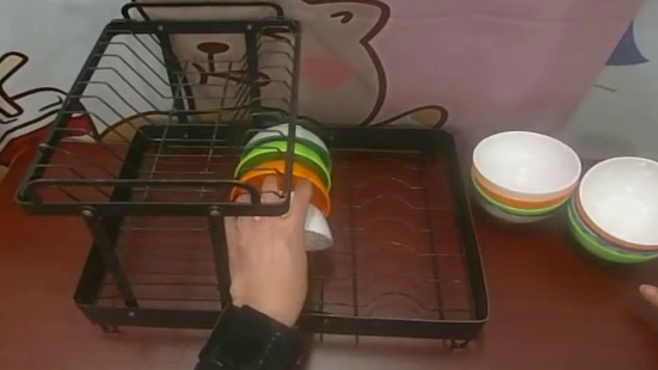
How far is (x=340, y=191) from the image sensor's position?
28.33 inches

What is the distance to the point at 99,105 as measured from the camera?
77.5cm

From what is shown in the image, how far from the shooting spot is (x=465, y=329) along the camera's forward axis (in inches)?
22.48

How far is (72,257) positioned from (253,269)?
0.980 ft

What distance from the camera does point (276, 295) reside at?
0.482m

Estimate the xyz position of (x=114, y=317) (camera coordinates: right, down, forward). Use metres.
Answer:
(-0.223, 0.152, 0.569)

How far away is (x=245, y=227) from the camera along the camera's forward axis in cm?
52.3

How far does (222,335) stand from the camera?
46.1 centimetres

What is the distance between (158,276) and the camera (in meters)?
0.643

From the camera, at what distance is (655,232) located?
1.948 ft

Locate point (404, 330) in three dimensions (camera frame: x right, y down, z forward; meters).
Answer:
(0.075, 0.160, 0.564)

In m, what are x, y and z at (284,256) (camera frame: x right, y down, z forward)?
(-0.041, 0.071, 0.499)

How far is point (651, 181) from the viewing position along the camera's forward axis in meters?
0.595
